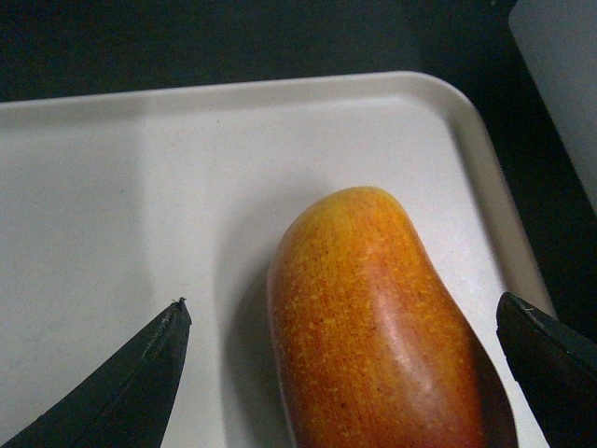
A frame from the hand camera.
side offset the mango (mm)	right 8
